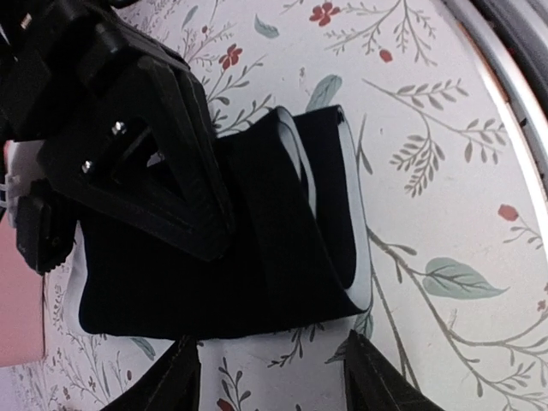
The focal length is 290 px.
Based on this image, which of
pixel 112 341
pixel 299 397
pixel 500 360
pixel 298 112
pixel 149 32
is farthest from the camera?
pixel 149 32

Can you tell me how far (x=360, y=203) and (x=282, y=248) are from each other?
0.124ft

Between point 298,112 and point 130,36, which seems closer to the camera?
point 130,36

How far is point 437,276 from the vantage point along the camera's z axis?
3.69 inches

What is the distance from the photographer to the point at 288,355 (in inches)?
4.53

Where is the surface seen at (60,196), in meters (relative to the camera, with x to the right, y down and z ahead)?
(-0.121, -0.003, 0.137)

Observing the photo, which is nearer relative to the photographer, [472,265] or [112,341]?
[472,265]

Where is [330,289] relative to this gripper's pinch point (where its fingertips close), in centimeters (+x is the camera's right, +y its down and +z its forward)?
(1.9, -2.3, -0.4)

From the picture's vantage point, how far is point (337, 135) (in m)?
0.110

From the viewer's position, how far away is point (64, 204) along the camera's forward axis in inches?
5.42

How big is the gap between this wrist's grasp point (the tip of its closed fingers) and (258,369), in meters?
0.038

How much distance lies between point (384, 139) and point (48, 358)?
0.385m

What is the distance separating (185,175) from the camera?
4.11 inches

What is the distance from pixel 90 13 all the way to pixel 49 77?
26 millimetres

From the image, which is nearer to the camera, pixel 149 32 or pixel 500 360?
pixel 500 360

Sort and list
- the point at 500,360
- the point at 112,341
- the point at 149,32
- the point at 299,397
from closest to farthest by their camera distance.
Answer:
the point at 500,360 → the point at 299,397 → the point at 112,341 → the point at 149,32

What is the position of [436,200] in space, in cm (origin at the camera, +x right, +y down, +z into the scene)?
(6.3, 0.0, 9.9)

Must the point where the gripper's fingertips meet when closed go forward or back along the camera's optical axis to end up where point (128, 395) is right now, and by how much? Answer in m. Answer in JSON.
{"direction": "back", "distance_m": 0.039}

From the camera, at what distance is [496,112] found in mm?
91

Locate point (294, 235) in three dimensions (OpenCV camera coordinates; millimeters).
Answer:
(7, 11, 95)

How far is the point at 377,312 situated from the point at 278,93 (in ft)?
0.368

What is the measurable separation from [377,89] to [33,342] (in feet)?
1.276

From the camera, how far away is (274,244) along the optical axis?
0.325ft

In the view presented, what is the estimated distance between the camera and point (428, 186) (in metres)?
0.102

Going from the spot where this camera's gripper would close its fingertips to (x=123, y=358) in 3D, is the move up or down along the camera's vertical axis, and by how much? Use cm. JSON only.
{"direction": "down", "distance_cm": 5.8}

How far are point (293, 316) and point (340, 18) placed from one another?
147mm

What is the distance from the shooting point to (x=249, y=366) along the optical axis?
0.400 ft
